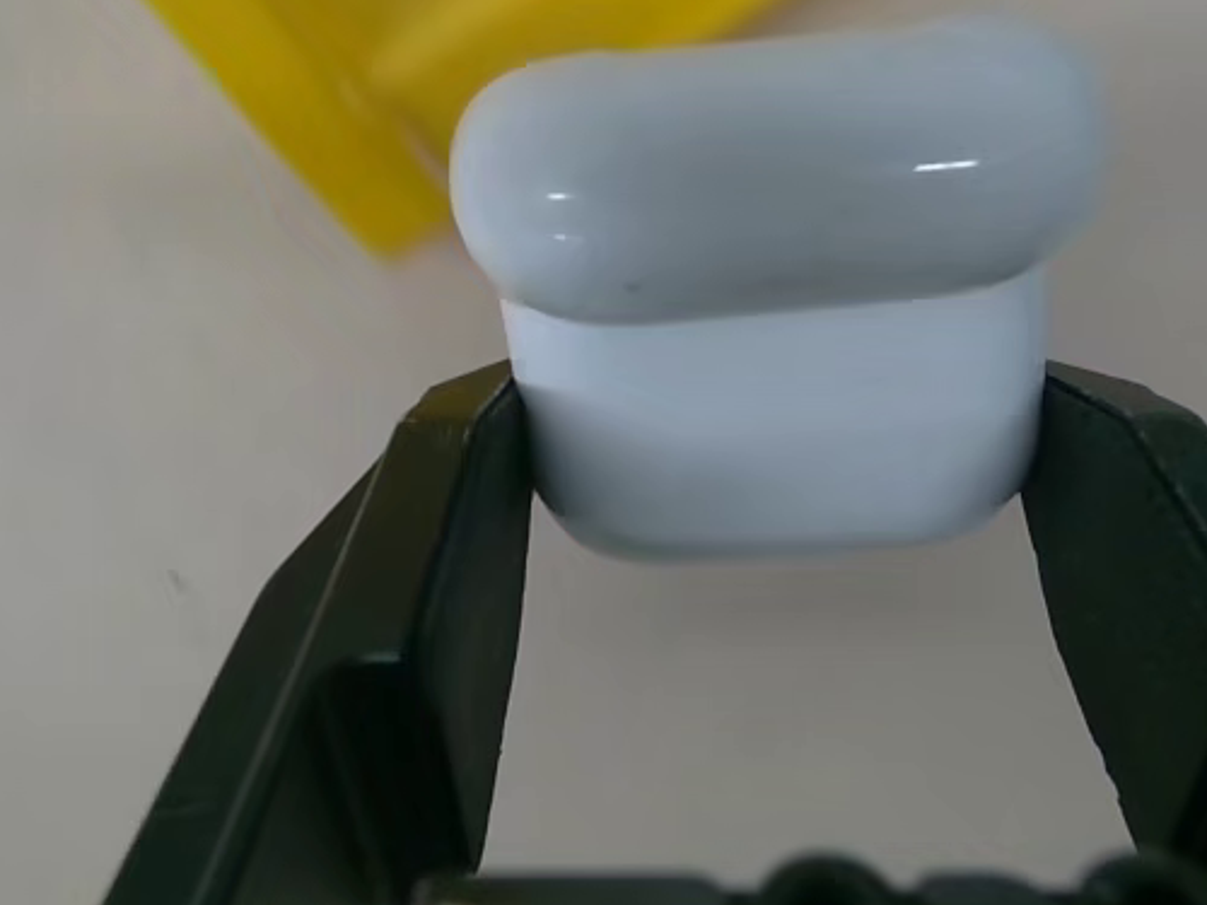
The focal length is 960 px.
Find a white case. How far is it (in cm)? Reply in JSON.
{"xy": [780, 290], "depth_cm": 7.7}
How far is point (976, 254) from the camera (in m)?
0.07
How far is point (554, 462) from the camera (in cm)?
8.9
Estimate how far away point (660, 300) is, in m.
0.08
